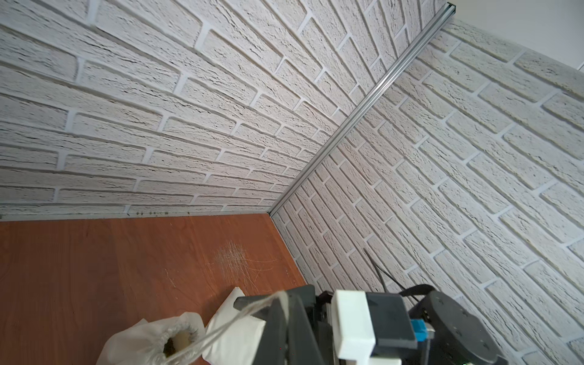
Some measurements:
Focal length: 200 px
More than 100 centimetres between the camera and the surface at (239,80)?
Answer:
No
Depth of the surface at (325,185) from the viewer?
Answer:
87.6 centimetres
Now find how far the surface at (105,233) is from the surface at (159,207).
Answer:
14.6 centimetres
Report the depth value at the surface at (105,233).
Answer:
49.8 centimetres
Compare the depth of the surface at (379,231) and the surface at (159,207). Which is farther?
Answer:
The surface at (379,231)
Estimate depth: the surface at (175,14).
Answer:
33.6 centimetres
